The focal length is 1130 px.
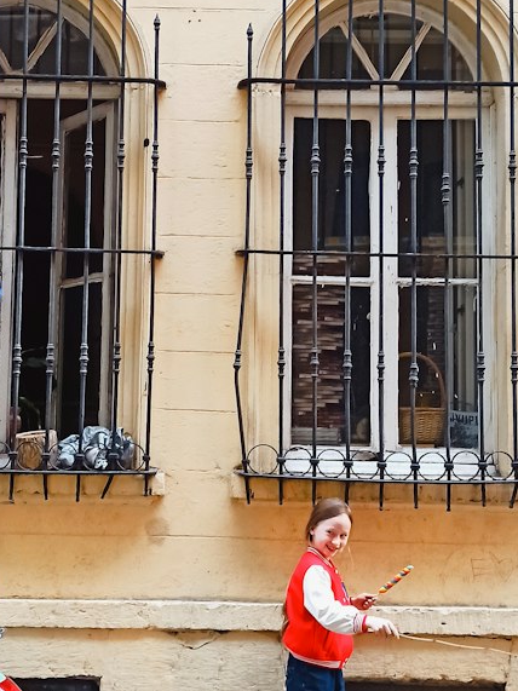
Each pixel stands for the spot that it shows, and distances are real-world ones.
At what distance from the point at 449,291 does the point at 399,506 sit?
3.77 ft

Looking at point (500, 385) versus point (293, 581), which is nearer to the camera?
point (293, 581)

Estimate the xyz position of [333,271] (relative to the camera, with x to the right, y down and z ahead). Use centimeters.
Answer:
(38, -39, 597)

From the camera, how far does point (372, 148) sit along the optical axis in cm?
599

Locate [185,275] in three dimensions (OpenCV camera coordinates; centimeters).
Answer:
(-36, -35, 556)

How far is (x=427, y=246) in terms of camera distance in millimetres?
5998

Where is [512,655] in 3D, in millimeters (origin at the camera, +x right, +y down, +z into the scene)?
(1195, 1473, 5515)

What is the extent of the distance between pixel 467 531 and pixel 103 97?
2.87 metres

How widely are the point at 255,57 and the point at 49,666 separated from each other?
3.16 metres

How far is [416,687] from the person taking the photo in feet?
18.2

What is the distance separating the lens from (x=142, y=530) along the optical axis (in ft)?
17.7

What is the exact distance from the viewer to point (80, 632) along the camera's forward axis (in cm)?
531

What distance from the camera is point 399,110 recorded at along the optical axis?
6026 mm

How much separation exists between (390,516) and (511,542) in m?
0.60

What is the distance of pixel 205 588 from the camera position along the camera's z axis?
17.8 feet

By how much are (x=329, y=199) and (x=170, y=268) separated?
1002mm

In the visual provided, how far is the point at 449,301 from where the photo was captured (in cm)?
589

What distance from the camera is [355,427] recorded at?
19.4 feet

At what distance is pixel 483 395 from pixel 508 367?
0.19m
